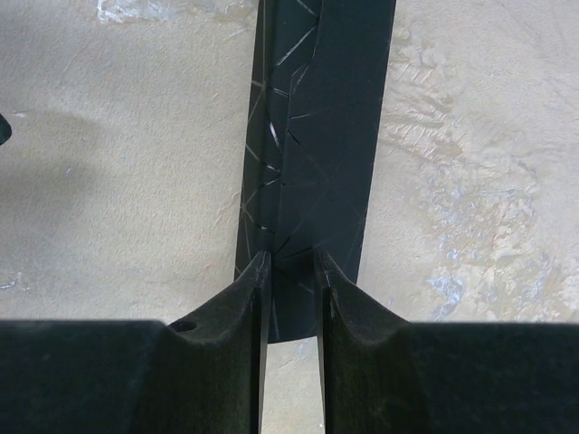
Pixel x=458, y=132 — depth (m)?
0.212

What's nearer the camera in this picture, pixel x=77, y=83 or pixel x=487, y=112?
pixel x=77, y=83

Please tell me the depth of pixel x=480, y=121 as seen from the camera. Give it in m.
0.215

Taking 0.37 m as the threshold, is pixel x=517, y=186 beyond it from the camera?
Nope

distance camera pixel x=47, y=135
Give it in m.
0.153

